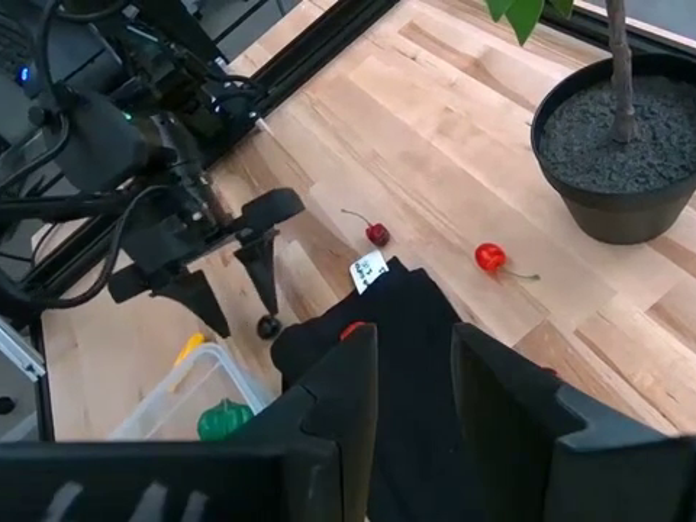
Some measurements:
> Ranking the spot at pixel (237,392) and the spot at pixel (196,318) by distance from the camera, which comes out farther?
The spot at pixel (196,318), it's more distant.
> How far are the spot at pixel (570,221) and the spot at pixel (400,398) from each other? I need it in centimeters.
About 20.7 centimeters, straight-line.
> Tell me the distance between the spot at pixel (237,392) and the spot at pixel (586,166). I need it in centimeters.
The distance is about 33.8 centimeters.
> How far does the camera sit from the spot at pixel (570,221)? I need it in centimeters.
The spot at pixel (570,221) sits about 39.0 centimeters away.
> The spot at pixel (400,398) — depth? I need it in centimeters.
37.1 centimeters from the camera.
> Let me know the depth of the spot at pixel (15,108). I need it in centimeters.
95.0 centimeters or so.
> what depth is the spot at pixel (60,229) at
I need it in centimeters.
The camera is 76.3 centimeters from the spot at pixel (60,229).
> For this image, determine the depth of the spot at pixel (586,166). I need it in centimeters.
About 31.3 centimeters from the camera.
